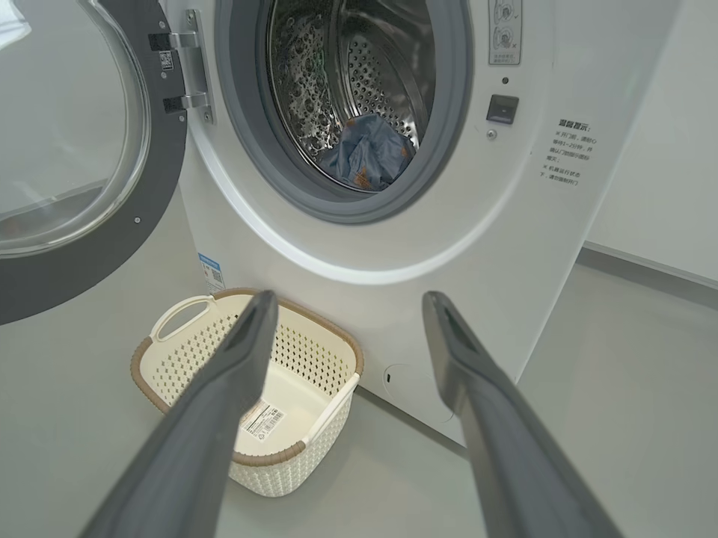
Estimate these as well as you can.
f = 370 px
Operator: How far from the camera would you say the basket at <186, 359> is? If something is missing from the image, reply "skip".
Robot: Approx. 23.0 inches
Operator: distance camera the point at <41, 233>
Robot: Approx. 16.0 inches
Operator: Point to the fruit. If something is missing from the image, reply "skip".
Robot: skip
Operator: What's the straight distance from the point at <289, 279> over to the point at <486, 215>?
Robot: Approx. 12.7 inches
